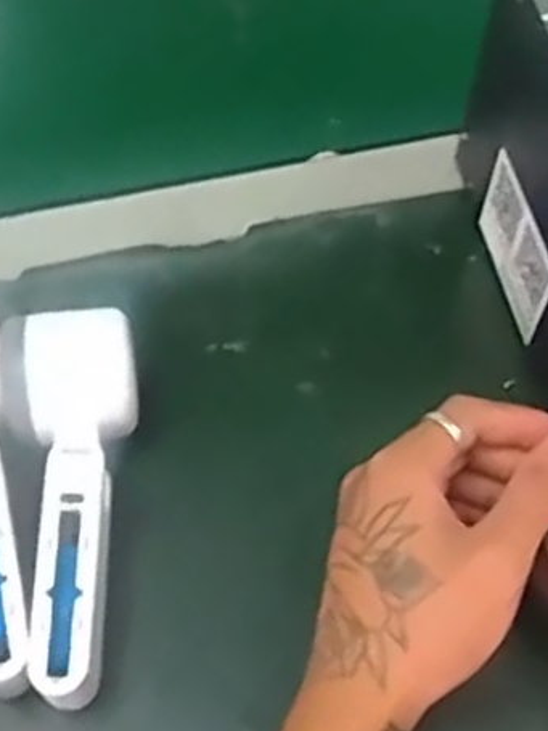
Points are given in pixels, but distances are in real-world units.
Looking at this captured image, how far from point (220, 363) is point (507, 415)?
0.146 meters

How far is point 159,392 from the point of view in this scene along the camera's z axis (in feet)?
1.680

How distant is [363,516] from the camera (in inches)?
16.52

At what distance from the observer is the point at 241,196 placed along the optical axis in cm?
59.2

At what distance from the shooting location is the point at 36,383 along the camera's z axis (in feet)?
1.584

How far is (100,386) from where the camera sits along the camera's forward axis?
485 mm

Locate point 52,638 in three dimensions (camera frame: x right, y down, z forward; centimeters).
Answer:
(-8.5, 10.4, 43.1)

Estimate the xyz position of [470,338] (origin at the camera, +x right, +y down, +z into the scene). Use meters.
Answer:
(0.099, -0.014, 0.551)

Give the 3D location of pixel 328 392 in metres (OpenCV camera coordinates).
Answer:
(0.027, 0.013, 0.530)

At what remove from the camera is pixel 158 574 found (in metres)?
0.472

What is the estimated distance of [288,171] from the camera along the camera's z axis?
599 mm

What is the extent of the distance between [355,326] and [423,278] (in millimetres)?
48

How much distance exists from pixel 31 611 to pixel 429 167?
0.315 metres

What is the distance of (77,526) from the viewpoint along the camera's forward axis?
45.0 centimetres

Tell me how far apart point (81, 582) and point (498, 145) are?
0.277 metres

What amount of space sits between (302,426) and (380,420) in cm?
3.8

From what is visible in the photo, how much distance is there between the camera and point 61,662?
0.427m

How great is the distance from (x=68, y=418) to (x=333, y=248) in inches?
6.53
